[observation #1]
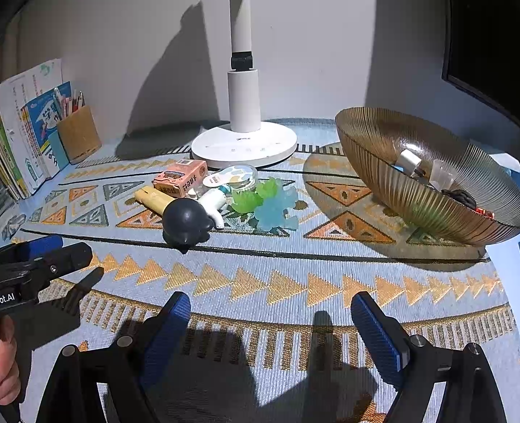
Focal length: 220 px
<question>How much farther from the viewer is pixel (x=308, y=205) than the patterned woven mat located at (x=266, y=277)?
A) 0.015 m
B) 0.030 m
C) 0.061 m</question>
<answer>C</answer>
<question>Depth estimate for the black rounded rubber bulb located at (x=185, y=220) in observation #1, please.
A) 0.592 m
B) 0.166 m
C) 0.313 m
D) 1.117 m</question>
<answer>B</answer>
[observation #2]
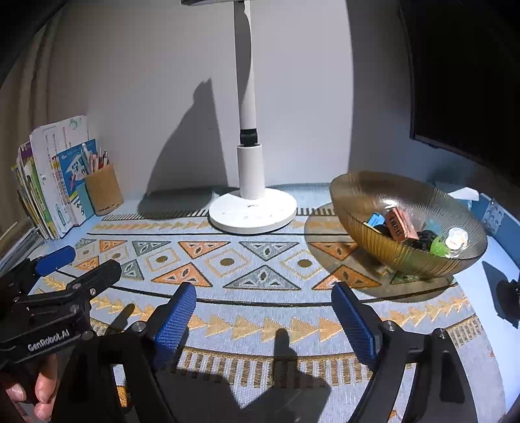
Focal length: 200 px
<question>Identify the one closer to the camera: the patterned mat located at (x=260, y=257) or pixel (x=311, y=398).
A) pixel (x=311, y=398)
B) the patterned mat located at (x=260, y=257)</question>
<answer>A</answer>
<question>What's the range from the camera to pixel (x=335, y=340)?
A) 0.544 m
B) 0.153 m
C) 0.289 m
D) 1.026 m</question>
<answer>B</answer>
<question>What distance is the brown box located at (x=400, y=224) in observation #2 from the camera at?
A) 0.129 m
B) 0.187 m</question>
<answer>B</answer>
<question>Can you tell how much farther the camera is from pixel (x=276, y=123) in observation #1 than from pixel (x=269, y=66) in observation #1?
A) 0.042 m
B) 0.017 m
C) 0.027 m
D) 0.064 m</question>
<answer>D</answer>
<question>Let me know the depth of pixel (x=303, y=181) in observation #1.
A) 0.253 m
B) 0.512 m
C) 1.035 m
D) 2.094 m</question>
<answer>A</answer>
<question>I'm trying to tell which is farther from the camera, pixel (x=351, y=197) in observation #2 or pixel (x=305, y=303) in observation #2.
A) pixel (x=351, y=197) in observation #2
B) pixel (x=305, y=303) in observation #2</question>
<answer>A</answer>
